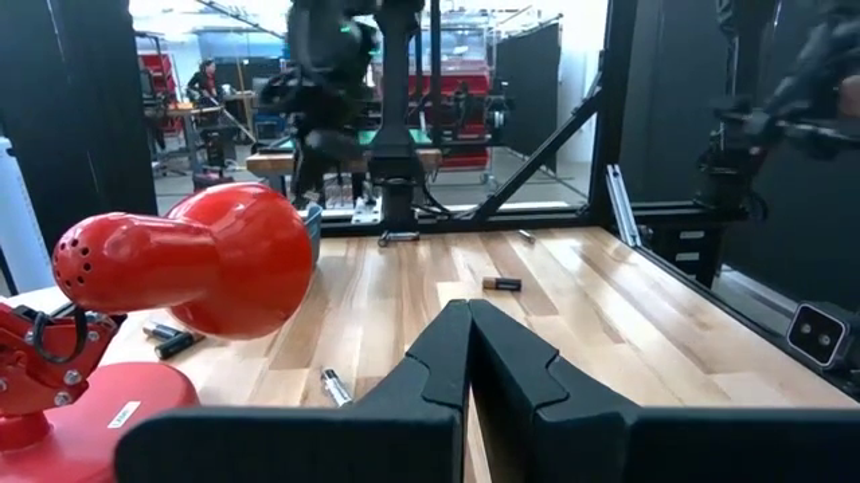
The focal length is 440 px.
Would the horizontal pixel coordinate of the centre be smaller than that of the red desk lamp seen at x=210, y=262?
no
If the gripper and the red desk lamp seen at x=210, y=262 were listed in the camera's left-to-right order, would the red desk lamp seen at x=210, y=262 come last?
no
Counting pixel rows from the top of the image, which of the silver-and-black battery seen at x=332, y=387 or the red desk lamp seen at x=210, y=262 has the lower row index?
the red desk lamp
With respect to the silver-and-black battery seen at x=332, y=387, does a rightward slide of the gripper in the camera image move it away from it or toward it?
away from it
